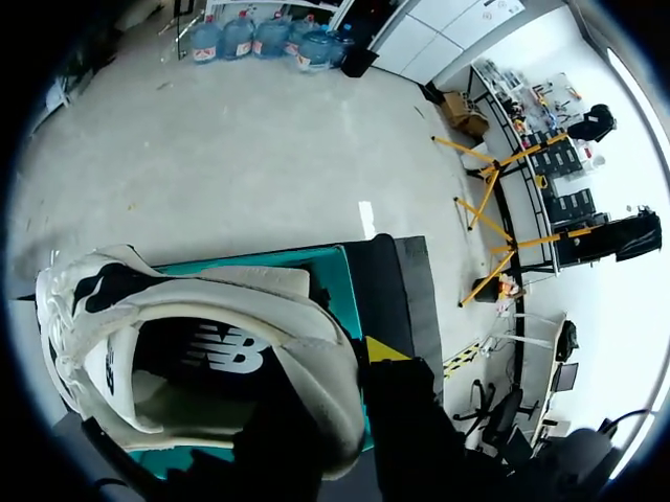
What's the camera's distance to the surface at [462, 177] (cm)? The depth is 192.2cm.
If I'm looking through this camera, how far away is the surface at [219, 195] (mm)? It's about 991mm away.
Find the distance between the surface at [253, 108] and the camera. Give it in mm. 1121mm, roughly.
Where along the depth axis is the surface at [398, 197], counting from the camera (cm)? Around 148.8cm.
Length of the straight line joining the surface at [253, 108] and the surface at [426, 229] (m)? My estimate is 1.515m.
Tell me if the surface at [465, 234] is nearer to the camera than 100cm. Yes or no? no
